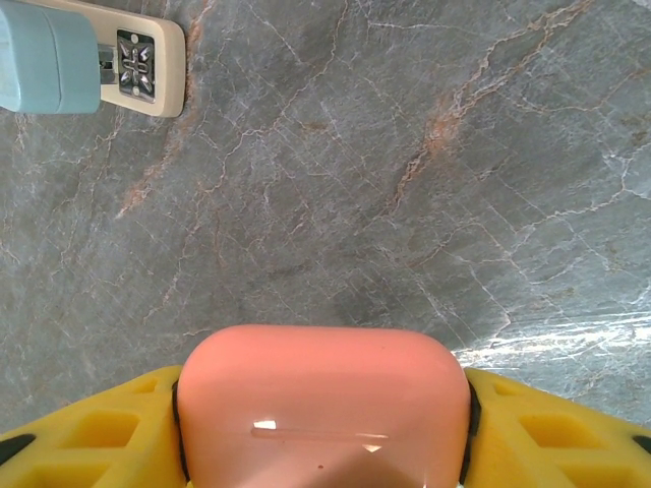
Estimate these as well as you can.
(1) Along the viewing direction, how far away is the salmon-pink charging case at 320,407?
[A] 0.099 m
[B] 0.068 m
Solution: B
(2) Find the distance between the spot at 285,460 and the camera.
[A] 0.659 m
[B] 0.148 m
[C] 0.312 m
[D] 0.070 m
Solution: D
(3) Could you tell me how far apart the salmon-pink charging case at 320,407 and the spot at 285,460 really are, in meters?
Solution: 0.013 m
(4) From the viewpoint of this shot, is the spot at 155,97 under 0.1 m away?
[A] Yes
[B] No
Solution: B
